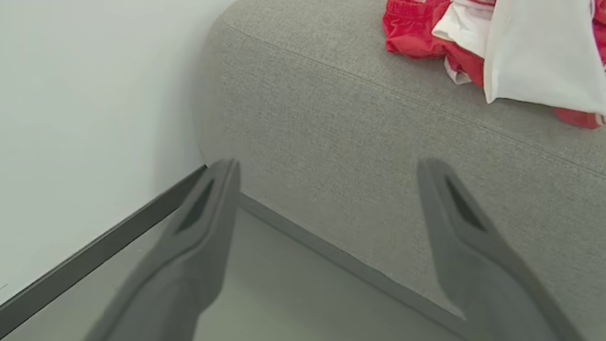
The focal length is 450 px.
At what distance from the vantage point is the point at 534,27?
1.029 feet

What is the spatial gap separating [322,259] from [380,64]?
13.42 inches

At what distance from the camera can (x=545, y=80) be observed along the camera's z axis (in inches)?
12.94

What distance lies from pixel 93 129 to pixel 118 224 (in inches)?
6.53

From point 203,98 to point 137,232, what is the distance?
24.1cm

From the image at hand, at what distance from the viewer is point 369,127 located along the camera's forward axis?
1.399 feet

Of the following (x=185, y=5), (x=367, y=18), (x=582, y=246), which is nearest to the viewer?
(x=582, y=246)

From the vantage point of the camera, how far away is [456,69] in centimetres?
38.4

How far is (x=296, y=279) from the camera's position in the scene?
64.3 centimetres

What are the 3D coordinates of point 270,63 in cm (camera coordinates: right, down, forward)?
(-3.4, -11.4, 47.2)

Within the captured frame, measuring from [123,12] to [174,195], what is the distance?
1.032ft

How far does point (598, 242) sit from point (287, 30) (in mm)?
352

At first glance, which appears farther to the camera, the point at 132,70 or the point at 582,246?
the point at 132,70

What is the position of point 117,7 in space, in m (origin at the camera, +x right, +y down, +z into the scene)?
(-0.198, -0.174, 0.474)

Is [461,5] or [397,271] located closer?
[461,5]

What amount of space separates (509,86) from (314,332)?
389 mm

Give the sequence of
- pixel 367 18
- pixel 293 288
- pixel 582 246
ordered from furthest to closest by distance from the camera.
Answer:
pixel 293 288 → pixel 367 18 → pixel 582 246

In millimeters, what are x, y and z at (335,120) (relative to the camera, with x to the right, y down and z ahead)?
(33, -50, 445)

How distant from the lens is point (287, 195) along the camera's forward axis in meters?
0.55

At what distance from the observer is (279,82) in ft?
1.54

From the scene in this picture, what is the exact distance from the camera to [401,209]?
443mm

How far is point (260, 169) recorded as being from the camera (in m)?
0.55

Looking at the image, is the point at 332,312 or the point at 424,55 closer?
the point at 424,55
